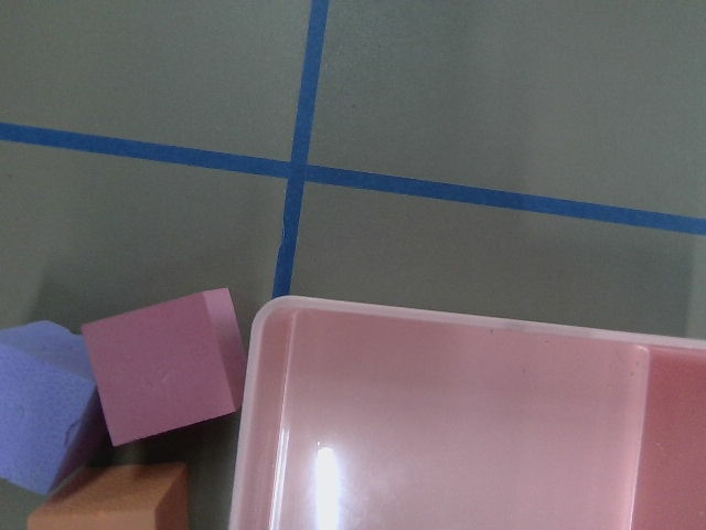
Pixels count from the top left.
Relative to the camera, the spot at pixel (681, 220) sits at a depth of 318 millimeters.
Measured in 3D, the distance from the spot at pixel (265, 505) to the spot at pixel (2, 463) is 135 millimeters.
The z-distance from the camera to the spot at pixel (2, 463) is 239 millimeters.
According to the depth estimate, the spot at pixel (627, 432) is 313 millimeters from the camera.
